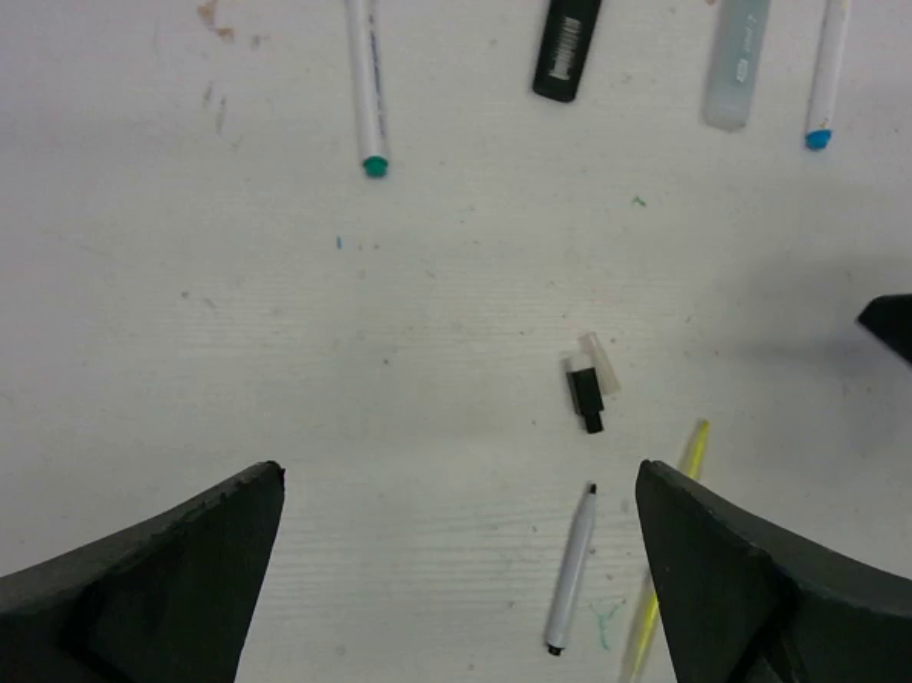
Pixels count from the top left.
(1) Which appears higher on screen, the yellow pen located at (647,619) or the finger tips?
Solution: The finger tips are higher in the picture.
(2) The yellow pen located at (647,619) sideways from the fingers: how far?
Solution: About 8.6 cm to the right, I think.
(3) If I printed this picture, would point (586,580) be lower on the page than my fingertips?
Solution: Yes.
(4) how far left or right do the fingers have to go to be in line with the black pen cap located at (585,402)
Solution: That's 5.2 cm to the right.
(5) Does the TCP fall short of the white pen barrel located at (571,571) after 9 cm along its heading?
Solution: no
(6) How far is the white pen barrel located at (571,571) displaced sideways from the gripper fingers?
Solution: Close to 4.5 cm to the right.
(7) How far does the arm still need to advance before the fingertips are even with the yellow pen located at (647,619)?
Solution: Looks like 3.1 cm.
